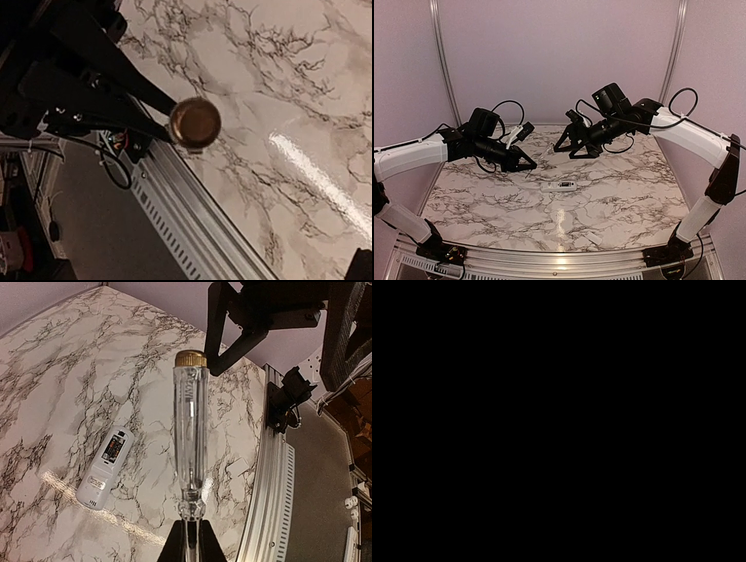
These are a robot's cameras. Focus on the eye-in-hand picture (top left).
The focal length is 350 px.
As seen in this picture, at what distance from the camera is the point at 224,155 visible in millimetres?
443

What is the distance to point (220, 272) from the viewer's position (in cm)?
44.6

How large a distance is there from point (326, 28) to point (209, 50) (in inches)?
6.75

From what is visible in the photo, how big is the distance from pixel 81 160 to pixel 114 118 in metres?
0.619

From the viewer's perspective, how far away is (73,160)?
2.564 ft

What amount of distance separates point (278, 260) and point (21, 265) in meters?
2.303

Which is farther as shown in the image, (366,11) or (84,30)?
(366,11)

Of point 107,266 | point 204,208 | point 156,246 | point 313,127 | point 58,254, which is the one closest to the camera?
point 313,127

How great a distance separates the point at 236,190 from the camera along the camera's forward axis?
42.8 centimetres

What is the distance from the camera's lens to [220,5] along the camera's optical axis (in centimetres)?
44.2

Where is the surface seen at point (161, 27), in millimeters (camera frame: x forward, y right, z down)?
(538, -39, -176)

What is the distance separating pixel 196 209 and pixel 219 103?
14.9 centimetres

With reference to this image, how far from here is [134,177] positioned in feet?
1.936

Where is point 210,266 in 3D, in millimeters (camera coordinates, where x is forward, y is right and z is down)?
(460, 31, 172)

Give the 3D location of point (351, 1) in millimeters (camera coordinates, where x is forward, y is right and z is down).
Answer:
(307, 166, -135)

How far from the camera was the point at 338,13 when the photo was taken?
319 millimetres

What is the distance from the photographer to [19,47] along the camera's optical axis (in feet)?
0.525

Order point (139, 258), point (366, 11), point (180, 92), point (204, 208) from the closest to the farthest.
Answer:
point (366, 11), point (204, 208), point (180, 92), point (139, 258)

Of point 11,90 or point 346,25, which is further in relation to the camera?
point 346,25

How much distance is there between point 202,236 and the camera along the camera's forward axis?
1.555 feet

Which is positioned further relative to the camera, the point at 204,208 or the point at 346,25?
the point at 204,208

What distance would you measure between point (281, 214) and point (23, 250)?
7.596 ft

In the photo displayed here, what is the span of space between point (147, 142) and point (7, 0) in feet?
1.459
